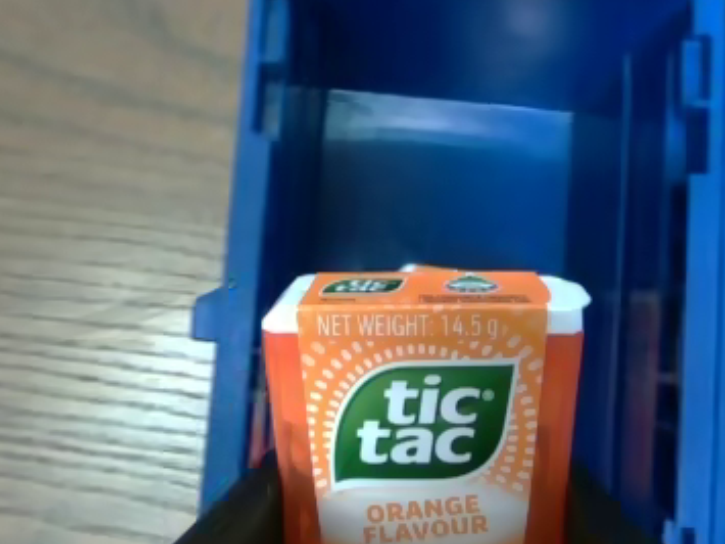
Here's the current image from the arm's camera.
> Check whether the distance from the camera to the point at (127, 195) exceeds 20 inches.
No.
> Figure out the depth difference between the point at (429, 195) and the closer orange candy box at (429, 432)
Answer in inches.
Something like 5 inches.
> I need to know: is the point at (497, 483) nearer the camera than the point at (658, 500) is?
Yes.
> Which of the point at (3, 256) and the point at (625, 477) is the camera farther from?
The point at (3, 256), by depth.
